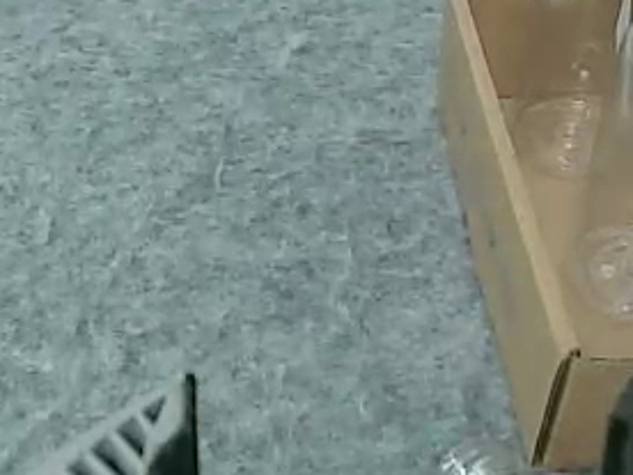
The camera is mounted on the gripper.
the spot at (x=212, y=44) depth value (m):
0.40
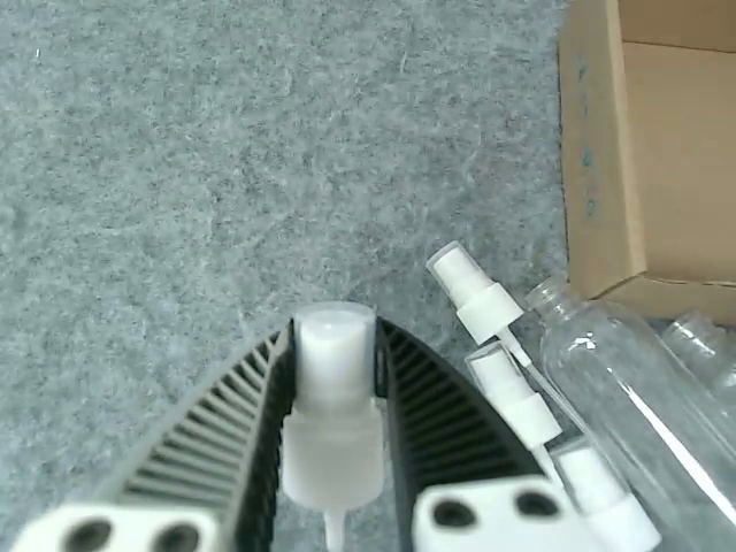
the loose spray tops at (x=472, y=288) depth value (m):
0.22
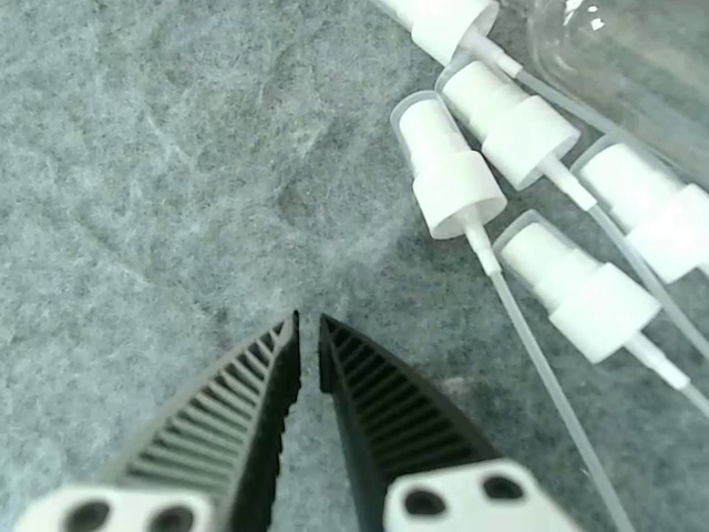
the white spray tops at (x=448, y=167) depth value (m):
0.15
